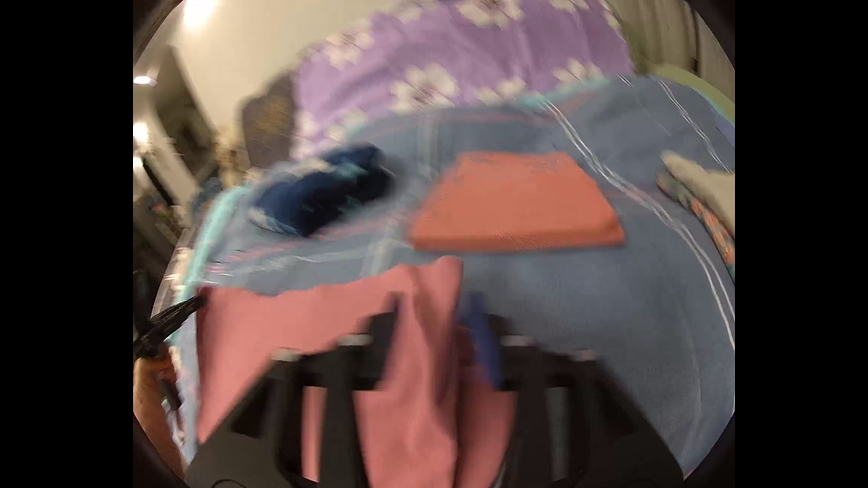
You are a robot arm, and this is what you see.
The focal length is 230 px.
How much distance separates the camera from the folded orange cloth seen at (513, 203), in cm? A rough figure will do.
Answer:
About 22cm
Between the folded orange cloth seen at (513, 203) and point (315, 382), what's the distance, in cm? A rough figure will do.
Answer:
About 21cm
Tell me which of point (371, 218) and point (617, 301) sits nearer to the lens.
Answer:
Point (617, 301)
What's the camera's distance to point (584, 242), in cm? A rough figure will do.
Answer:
About 16cm
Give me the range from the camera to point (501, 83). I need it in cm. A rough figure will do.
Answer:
About 63cm
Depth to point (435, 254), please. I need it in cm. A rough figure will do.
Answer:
About 21cm
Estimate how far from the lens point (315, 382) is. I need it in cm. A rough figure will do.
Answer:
About 6cm
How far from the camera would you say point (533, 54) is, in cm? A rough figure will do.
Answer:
About 57cm
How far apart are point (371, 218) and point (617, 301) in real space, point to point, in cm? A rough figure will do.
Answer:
About 30cm
